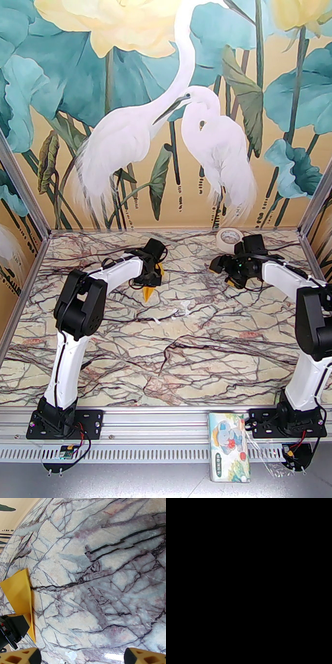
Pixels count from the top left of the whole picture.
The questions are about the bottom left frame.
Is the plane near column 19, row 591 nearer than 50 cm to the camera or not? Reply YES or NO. YES
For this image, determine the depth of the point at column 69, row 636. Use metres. 0.216
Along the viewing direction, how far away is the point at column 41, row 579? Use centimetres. 25.9
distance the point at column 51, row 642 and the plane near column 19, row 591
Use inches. 6.2
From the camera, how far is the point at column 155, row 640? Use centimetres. 12.2
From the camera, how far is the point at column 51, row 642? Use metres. 0.257
